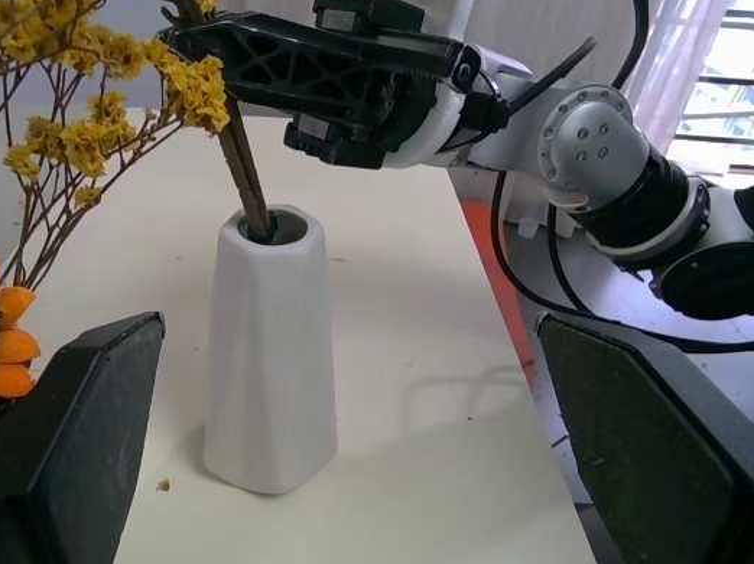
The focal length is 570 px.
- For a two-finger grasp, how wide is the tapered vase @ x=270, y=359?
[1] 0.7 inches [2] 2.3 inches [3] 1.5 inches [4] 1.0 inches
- 2
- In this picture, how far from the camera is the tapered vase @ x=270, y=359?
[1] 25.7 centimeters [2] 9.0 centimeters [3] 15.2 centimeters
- 1
